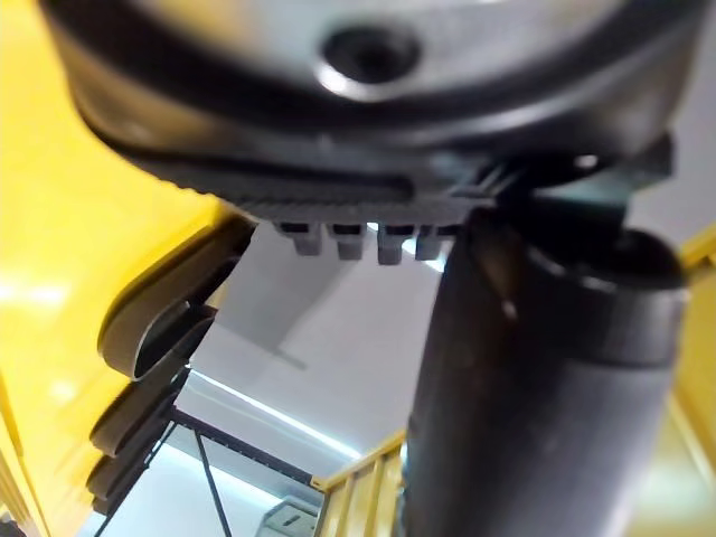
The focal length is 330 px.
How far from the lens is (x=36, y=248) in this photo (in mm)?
161

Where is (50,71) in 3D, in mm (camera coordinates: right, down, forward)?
(-118, -80, 120)

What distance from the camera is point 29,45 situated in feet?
0.365

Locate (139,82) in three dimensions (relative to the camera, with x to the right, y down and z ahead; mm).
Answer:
(-29, -25, 41)

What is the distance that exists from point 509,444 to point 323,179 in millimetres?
54

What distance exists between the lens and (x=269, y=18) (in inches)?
1.43

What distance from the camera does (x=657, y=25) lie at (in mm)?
37

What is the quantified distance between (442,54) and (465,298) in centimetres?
3.6

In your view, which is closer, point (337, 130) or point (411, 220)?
point (337, 130)

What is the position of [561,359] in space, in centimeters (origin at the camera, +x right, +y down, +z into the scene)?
(2.8, 1.1, 4.9)

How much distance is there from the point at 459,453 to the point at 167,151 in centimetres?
7.2

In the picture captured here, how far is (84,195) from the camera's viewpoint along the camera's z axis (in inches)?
6.50

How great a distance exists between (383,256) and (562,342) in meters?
0.084

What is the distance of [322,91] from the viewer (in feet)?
0.139

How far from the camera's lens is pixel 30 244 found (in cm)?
15.7

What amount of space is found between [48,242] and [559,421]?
0.738 ft

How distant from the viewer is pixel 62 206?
0.157m

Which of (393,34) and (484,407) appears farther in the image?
(484,407)

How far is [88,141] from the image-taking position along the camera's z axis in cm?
15.3

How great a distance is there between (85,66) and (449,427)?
0.259 ft
